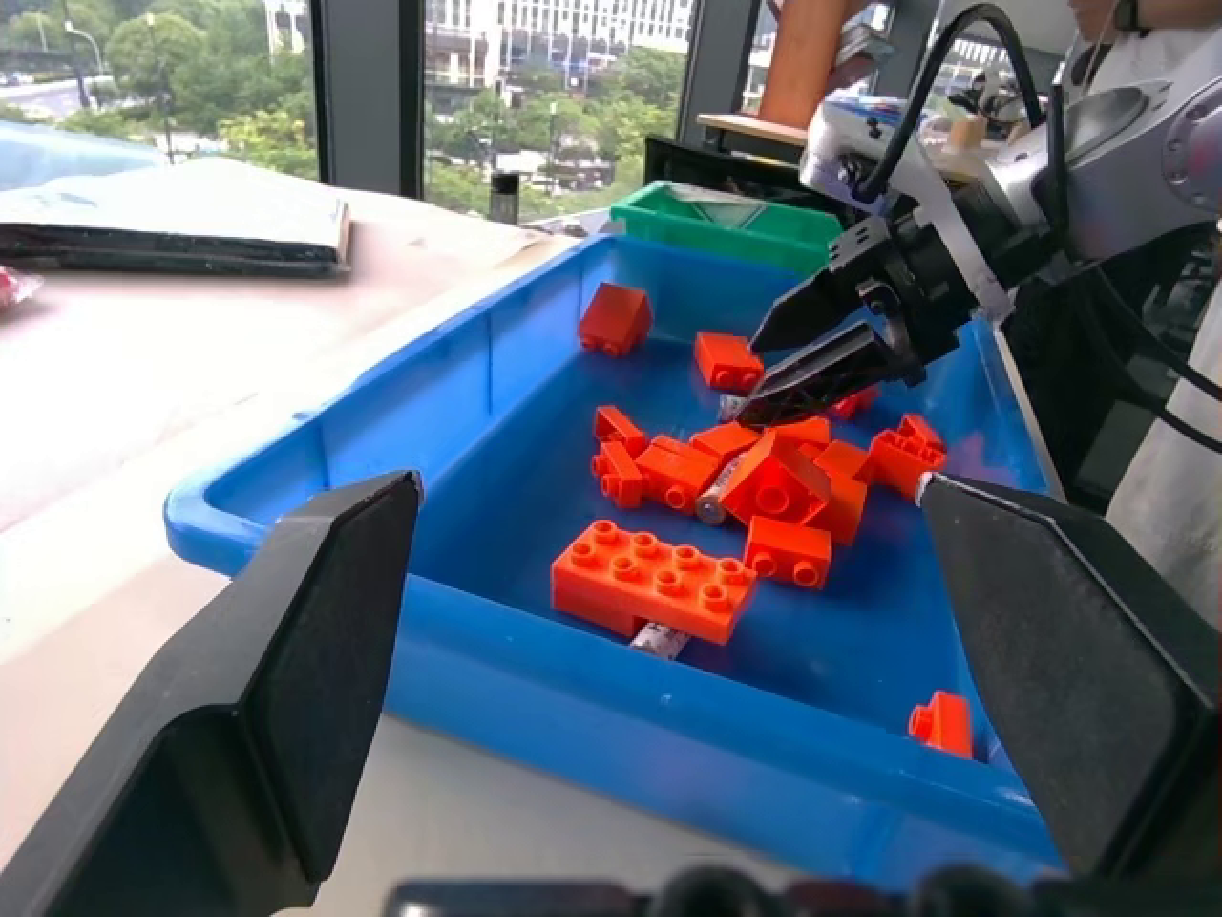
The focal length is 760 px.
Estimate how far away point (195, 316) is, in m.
0.44
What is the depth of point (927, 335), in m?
0.31
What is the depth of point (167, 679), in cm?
6.0
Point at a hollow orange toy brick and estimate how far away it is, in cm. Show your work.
Position in the image: (617, 577)
Edges: (556, 560), (739, 614)
Span in pixels = sqrt((739 - 556)**2 + (614 - 560)**2) = 191 px
True span ~ 6.0 cm
Distance from the camera = focal length * true span / span in pixels = 760 * 6.0 / 191 = 23.9 cm
